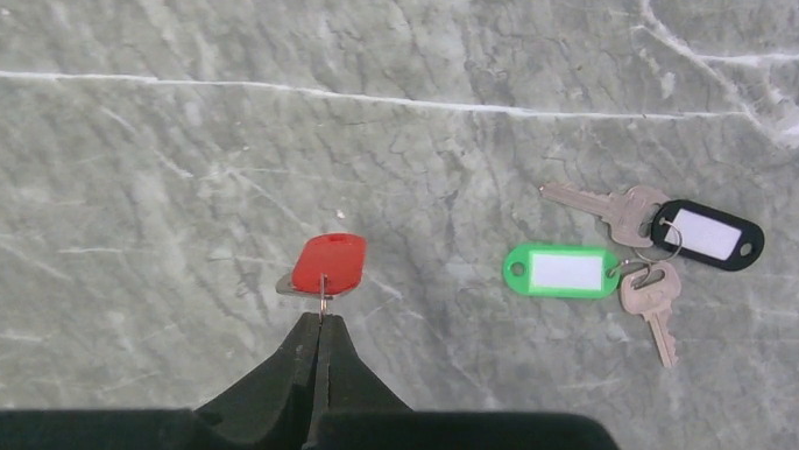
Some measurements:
Is the width of the green key at [548, 269] greater than 2 inches? Return JSON.
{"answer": false}
Is the black key tag narrower than 2 inches or not? Return JSON.
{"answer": true}
Horizontally in the image, is the red key at [332, 257] on the left or the right of the green key at [548, 269]? Return JSON.
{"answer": "left"}
